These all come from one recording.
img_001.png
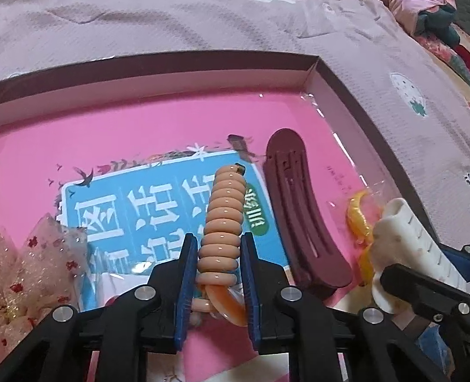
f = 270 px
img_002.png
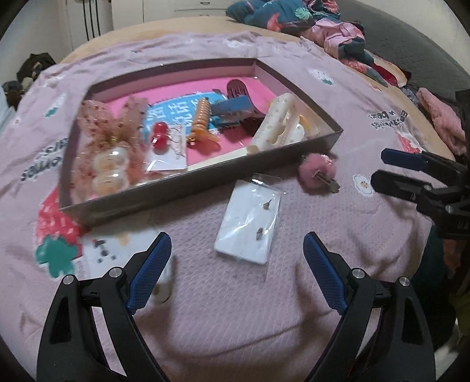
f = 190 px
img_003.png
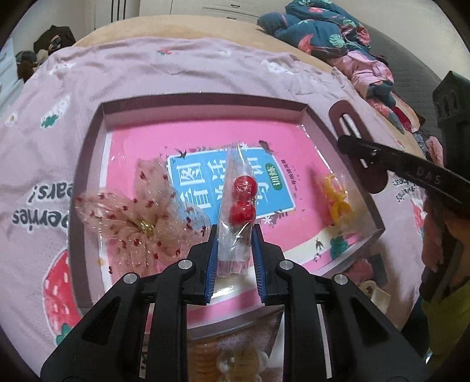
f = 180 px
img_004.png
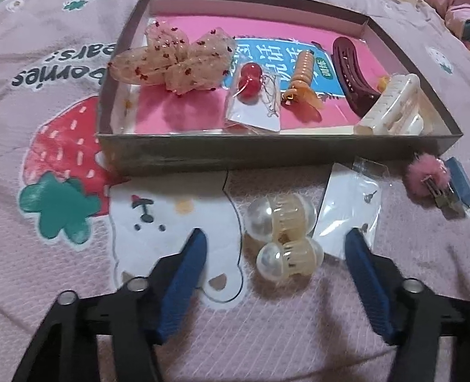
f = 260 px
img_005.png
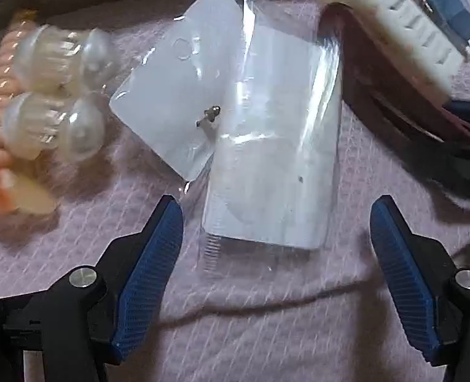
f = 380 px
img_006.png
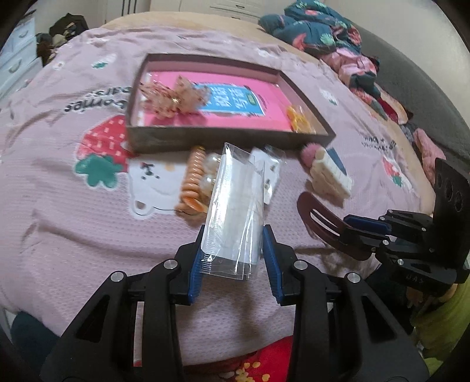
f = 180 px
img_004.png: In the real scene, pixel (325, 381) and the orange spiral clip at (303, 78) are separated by 218 mm, point to point.
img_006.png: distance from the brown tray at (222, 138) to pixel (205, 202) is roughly 76 mm
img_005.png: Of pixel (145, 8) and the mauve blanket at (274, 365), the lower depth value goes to the mauve blanket at (274, 365).
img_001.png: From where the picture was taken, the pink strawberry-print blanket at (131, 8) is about 216 mm away.
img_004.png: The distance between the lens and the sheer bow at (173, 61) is 171 mm.
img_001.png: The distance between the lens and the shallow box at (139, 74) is 167 mm.
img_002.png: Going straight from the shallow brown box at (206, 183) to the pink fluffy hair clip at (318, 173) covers 102 mm.
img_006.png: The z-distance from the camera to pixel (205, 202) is 167 mm.
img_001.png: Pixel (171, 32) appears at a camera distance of 217 mm.
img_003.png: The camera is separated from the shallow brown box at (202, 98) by 204 mm.
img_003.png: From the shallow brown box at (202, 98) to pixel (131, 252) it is 186 mm.
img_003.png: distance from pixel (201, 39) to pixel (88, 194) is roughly 494 mm
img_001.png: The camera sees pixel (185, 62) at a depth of 175 mm.
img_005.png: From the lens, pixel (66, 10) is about 132 mm away.
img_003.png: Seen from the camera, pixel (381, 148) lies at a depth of 112 mm.
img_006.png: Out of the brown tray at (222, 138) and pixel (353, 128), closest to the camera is the brown tray at (222, 138).
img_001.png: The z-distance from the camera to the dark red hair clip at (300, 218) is 162 mm.
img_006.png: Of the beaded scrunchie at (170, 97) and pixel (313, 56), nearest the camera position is the beaded scrunchie at (170, 97).
